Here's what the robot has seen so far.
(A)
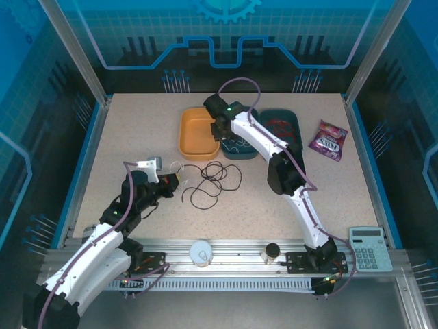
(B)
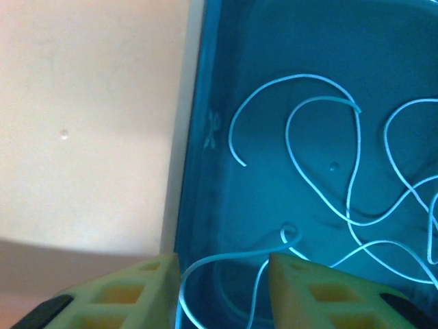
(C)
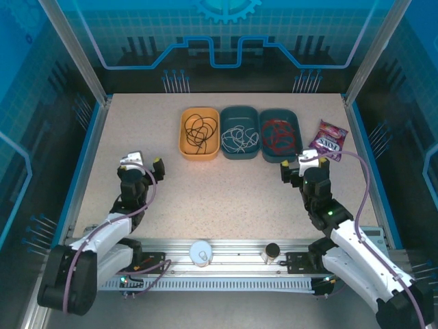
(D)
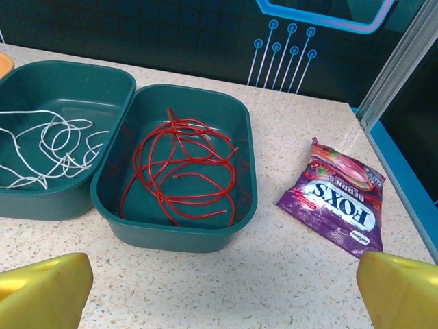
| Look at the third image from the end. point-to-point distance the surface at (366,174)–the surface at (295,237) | 58 mm |
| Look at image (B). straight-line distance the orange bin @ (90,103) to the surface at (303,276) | 153 mm |
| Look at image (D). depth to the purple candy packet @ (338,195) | 336 mm |
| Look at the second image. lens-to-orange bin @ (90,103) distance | 163 mm |
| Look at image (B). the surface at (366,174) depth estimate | 164 mm |
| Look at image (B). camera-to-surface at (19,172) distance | 164 mm |
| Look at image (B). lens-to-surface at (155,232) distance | 164 mm |
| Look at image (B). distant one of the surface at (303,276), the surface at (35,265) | the surface at (35,265) |
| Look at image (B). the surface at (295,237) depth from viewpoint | 165 mm |
